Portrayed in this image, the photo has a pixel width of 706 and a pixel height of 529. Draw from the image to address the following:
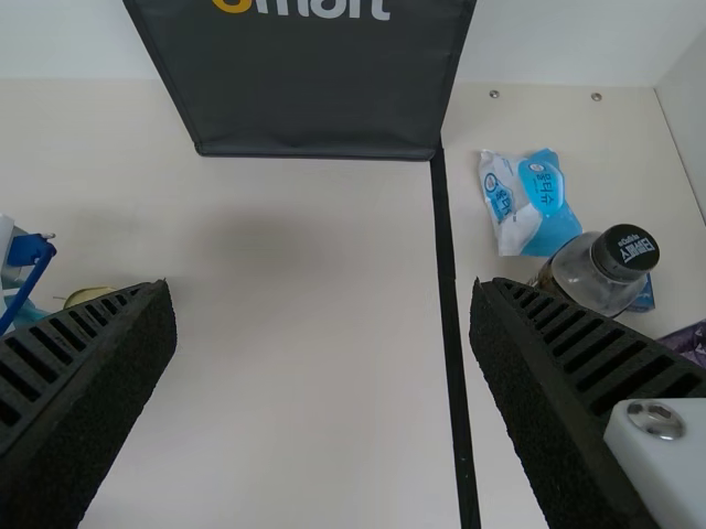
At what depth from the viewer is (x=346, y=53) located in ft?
1.341

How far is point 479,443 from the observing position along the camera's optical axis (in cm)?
40.4

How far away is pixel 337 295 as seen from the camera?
1.521ft

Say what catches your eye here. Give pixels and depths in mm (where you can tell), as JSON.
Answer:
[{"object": "tin", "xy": [87, 294]}, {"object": "blue-white packet", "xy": [528, 204], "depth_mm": 439}, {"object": "dark-capped jar", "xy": [601, 270], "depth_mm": 316}]

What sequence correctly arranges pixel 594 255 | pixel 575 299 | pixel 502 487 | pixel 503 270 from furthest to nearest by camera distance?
pixel 503 270
pixel 502 487
pixel 575 299
pixel 594 255

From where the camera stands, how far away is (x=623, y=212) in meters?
0.514

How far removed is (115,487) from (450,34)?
507 mm

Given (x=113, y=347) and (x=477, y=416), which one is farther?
(x=477, y=416)

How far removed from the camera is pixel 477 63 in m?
0.569

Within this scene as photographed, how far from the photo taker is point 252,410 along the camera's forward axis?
0.413m

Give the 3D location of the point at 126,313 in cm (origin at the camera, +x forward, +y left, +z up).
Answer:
(9.3, 4.9, -1.1)

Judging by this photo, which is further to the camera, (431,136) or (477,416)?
(431,136)

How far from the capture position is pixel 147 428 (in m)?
0.405

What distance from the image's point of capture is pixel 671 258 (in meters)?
0.488

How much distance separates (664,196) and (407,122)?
0.330 m

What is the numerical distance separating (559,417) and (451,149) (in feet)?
1.690

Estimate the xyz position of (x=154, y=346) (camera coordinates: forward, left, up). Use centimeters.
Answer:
(10.1, 4.7, -1.9)

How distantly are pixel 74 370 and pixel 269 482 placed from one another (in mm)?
359
